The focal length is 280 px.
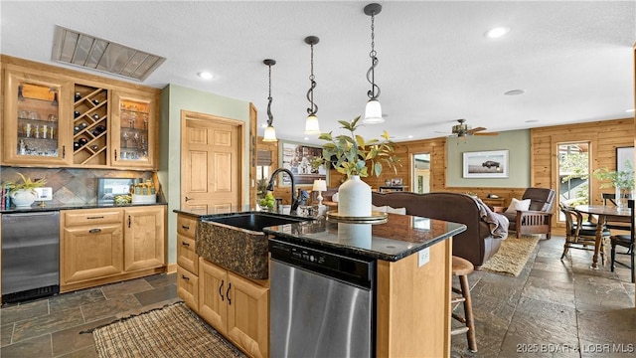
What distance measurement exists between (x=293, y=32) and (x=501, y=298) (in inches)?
122

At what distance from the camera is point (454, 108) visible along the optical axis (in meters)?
4.82

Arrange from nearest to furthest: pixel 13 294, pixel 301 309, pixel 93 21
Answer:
pixel 301 309
pixel 93 21
pixel 13 294

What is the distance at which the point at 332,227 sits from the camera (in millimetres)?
1553

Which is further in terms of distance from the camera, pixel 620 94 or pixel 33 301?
pixel 620 94

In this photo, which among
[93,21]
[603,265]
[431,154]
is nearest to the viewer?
[93,21]

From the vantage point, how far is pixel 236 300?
1762mm

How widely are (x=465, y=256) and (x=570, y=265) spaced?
1.53 meters

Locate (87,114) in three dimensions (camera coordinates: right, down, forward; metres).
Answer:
(-2.66, -0.74, 3.29)

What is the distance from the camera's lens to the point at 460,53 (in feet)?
8.86

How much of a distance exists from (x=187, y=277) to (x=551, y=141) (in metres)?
7.61

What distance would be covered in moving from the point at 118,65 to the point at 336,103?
2.86 m

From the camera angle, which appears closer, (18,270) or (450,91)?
(18,270)

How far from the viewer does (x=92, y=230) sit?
2.99 metres

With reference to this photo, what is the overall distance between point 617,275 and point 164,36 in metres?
5.44

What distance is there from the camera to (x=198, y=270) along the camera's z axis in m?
2.14

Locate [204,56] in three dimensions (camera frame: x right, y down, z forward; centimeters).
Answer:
(-111, -119, 276)

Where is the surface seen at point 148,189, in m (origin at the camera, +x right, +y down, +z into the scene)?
(-2.14, 0.13, 3.59)

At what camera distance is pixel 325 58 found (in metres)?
2.82

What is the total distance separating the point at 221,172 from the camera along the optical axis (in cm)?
410

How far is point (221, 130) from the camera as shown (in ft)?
13.5

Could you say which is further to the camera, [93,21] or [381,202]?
[381,202]

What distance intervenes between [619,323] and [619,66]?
2.57 metres
